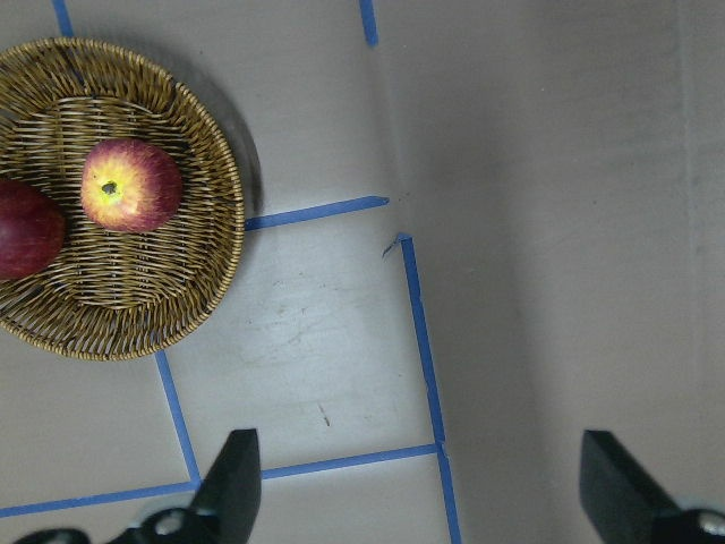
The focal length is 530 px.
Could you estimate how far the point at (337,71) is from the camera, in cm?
41.7 cm.

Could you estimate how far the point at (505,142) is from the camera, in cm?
42.9 cm.

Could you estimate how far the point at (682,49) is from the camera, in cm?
41.0 cm.

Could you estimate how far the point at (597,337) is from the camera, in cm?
46.8 cm.

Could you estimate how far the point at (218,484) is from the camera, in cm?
11.4 cm.

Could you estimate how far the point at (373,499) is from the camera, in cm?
51.1 cm.

